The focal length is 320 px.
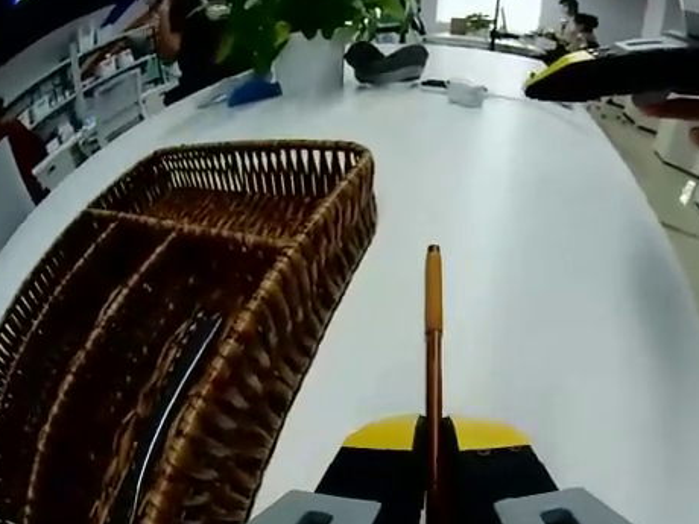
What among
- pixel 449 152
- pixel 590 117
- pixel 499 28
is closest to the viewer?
pixel 449 152

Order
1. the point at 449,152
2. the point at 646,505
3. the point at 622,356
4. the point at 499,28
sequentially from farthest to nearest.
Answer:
1. the point at 499,28
2. the point at 449,152
3. the point at 622,356
4. the point at 646,505

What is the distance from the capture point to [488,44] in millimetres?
2317

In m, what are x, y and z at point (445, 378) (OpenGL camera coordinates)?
(0.041, -0.052, -0.131)

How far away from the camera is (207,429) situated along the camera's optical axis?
8.2 cm

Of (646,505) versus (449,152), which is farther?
(449,152)

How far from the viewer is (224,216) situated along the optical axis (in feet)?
0.78

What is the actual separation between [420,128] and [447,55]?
882mm

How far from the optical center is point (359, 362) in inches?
5.67

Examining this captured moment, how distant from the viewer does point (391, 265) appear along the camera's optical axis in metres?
0.19

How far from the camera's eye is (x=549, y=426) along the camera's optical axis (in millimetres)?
104

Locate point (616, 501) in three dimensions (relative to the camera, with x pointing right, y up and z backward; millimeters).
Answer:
(103, -100, -68)

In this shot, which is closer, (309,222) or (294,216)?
(309,222)

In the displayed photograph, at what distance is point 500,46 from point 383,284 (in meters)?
3.13

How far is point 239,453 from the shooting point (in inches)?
3.76

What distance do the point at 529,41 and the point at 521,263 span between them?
326.0cm

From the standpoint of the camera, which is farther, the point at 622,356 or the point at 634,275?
the point at 634,275

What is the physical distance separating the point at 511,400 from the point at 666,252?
19.9cm

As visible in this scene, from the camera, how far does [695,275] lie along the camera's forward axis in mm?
939

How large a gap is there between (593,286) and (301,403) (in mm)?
178

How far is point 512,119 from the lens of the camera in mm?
376

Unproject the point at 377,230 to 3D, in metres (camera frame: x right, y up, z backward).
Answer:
(0.019, 0.021, -0.213)

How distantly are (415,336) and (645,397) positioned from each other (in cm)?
12.6
